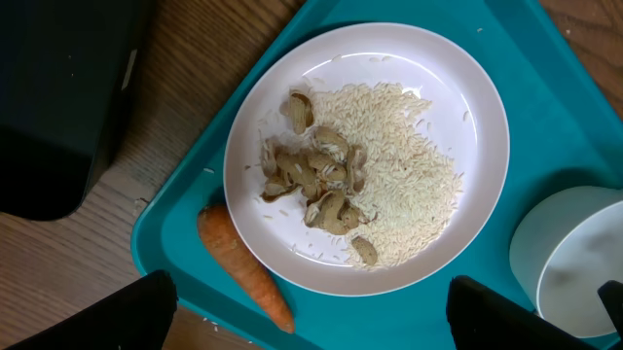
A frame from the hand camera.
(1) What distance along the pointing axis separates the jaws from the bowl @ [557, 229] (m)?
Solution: 0.104 metres
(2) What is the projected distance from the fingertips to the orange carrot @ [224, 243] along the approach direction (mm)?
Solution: 91 millimetres
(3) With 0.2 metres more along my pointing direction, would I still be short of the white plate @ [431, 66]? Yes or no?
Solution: no
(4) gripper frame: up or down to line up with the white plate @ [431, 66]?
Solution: up
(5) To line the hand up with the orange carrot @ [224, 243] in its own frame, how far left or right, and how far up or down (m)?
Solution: 0.056 metres to the left / 0.055 metres down
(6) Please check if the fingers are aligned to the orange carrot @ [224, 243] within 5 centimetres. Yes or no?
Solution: no
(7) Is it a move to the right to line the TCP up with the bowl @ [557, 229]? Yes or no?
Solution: yes
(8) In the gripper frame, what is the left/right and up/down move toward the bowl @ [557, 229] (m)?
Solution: 0.166 metres to the right / 0.054 metres down
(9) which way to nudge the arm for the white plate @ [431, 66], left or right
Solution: right
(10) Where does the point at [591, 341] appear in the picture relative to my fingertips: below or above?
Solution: below
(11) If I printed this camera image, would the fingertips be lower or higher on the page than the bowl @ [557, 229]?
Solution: lower
